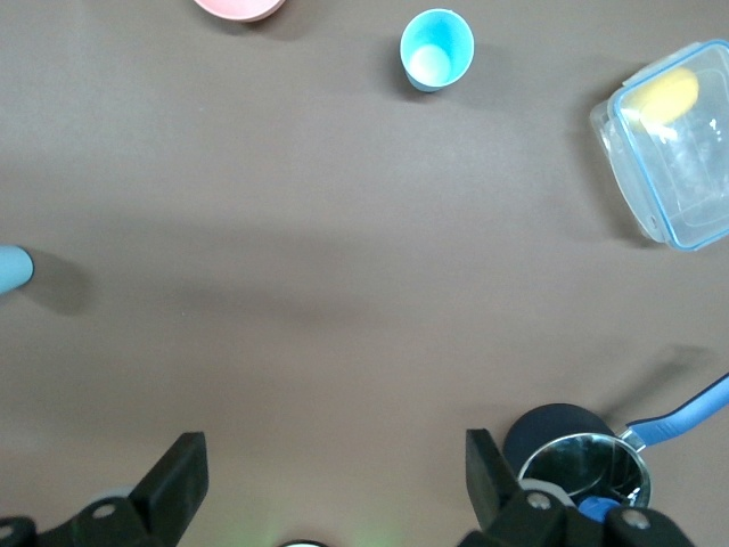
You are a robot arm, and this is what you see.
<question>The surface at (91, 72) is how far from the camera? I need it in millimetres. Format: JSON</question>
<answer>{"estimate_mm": 565}</answer>
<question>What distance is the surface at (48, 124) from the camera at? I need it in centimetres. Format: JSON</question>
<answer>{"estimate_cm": 58.1}</answer>
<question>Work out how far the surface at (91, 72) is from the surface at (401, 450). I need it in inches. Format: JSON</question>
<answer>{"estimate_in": 26.4}</answer>
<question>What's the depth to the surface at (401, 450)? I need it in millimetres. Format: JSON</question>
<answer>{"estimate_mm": 653}</answer>
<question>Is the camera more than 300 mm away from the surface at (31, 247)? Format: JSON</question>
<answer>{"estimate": true}</answer>
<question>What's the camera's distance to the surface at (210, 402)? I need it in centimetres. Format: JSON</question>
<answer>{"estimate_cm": 65.1}</answer>
